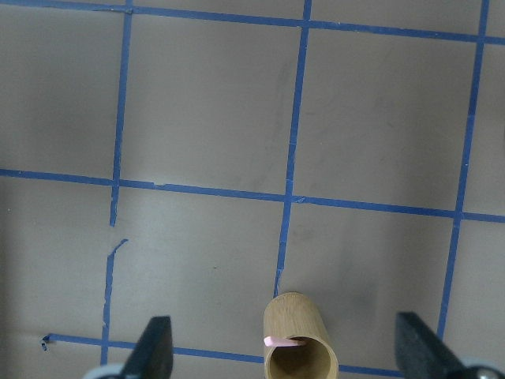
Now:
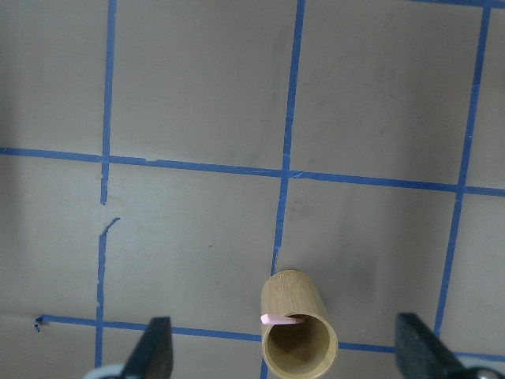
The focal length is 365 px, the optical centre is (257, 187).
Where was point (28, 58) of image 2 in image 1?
[45, 86]
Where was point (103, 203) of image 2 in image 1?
[112, 225]
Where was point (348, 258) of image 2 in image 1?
[349, 281]
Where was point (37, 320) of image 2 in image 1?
[44, 339]
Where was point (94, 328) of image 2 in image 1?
[99, 347]
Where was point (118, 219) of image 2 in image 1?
[126, 240]
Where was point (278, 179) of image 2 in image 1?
[282, 204]
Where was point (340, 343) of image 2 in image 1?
[341, 365]
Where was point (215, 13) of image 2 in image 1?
[222, 47]
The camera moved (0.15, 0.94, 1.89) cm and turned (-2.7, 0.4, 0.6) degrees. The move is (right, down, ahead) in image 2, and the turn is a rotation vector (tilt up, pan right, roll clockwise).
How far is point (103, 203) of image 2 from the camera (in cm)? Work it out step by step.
Match in image 1: (112, 225)
Lens distortion: small
Without the rotation = (112, 225) rotated by (2.7, -0.4, -0.6) degrees = (110, 209)
Parallax in x = 110 - 103 = 7 px, too small to triangulate
Depth ≈ 50.4 cm
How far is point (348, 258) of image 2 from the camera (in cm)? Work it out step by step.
Match in image 1: (349, 281)
Lens distortion: small
Without the rotation = (349, 281) rotated by (2.7, -0.4, -0.6) degrees = (346, 262)
Parallax in y = 262 - 258 = 4 px, too small to triangulate
Depth ≈ 50.5 cm
